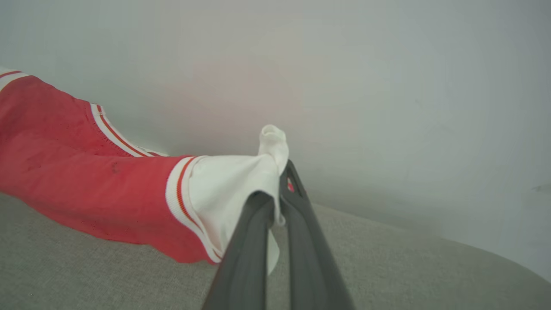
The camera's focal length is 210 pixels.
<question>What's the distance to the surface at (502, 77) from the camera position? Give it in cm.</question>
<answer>24</answer>
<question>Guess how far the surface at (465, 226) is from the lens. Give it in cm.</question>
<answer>41</answer>
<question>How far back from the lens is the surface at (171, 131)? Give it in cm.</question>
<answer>43</answer>
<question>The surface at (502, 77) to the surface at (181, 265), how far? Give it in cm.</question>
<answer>41</answer>
